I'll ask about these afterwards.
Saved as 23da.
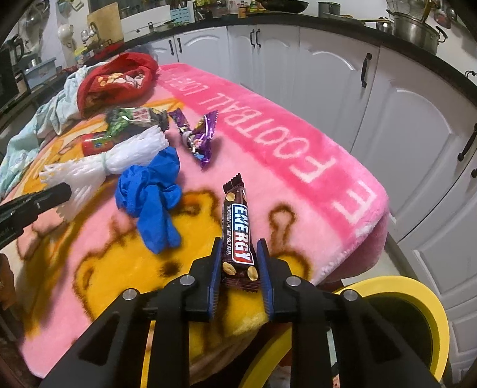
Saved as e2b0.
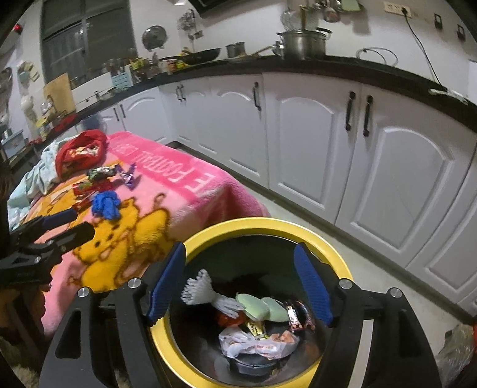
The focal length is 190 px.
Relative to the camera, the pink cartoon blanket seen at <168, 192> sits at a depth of 31.0 cm.
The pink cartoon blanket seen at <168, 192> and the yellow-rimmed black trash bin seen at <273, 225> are 18.4 cm apart.
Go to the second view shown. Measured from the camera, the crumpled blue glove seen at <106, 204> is 26.9 cm away.
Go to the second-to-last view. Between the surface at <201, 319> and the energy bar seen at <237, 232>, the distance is 5.9 cm.
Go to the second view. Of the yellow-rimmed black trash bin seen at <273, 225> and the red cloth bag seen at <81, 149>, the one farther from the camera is the red cloth bag.
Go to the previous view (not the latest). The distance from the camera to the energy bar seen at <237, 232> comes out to 11.4 cm.
